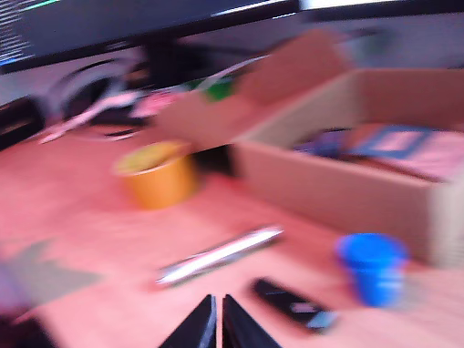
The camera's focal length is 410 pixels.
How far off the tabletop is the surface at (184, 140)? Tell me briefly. Its height is 50 millimeters.
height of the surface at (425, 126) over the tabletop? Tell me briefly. Its height is 0 millimeters.
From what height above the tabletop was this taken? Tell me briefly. It's 226 millimeters up.
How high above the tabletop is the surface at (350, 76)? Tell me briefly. It's 60 millimeters up.
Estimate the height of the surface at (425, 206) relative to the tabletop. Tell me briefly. It's 53 millimeters up.
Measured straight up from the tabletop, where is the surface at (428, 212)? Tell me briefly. Its height is 48 millimeters.
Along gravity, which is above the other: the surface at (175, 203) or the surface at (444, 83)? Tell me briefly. The surface at (444, 83) is higher.
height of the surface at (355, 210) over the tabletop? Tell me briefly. Its height is 30 millimeters.
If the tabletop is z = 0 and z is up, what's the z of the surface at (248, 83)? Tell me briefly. Its height is 41 millimeters.
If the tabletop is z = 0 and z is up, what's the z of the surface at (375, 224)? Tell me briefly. Its height is 23 millimeters.
